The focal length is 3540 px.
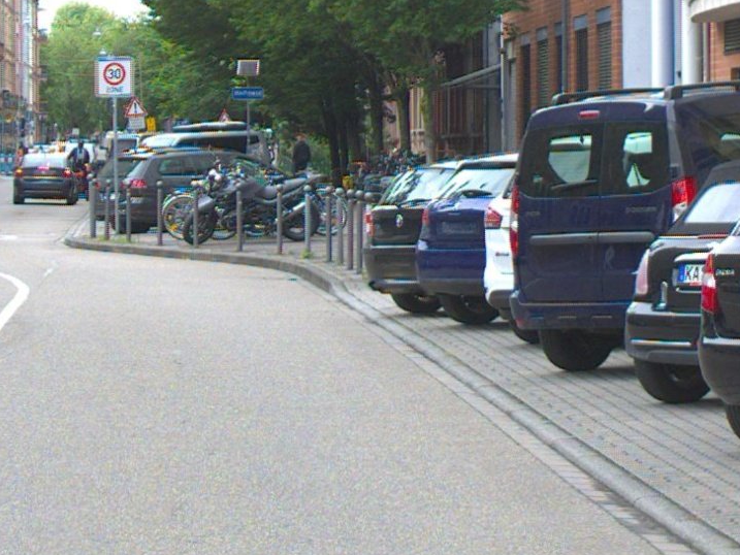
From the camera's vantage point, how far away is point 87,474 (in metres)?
16.7

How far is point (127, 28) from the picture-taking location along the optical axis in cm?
5895

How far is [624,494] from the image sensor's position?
1641 centimetres

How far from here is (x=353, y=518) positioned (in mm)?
15034

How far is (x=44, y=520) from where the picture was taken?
14617mm

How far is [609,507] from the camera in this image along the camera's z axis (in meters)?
15.8

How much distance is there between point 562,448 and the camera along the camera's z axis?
1878 centimetres

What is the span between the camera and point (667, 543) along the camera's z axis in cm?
1444

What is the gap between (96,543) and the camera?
545 inches
